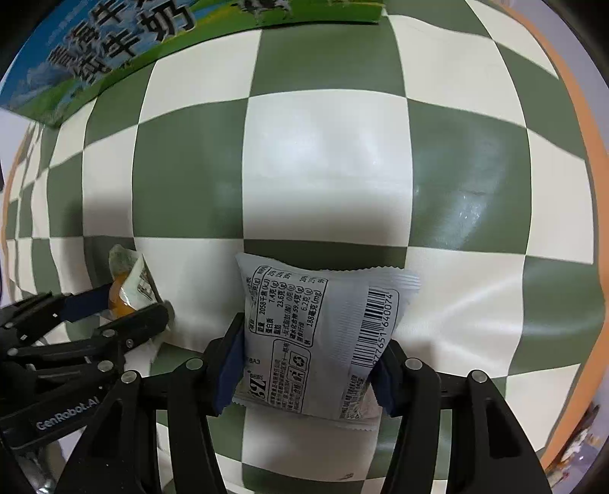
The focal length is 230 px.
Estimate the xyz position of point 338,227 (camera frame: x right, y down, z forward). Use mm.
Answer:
(15, -13, 98)

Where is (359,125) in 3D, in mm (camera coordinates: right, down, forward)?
(25, -58, 90)

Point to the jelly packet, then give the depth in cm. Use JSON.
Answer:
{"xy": [121, 298], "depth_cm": 11.1}

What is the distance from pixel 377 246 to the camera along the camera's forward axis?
9.7cm

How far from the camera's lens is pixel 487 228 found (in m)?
0.087

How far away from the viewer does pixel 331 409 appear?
0.312 feet

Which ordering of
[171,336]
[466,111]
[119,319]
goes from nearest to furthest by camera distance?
1. [466,111]
2. [119,319]
3. [171,336]

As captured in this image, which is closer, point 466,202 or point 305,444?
point 466,202

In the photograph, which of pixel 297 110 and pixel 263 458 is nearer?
pixel 297 110

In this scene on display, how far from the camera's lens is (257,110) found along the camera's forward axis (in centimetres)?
9.6

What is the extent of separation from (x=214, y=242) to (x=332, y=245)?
56 millimetres

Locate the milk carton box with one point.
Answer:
(95, 57)

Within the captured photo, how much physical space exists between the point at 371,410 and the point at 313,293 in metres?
0.074

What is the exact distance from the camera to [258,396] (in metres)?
0.104

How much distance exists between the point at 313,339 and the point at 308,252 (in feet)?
0.121

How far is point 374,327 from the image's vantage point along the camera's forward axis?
0.084m

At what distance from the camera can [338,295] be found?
8.7 centimetres

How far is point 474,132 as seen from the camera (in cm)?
8.1

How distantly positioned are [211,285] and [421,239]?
0.335ft

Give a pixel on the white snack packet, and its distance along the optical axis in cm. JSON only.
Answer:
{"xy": [319, 334], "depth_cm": 9.0}
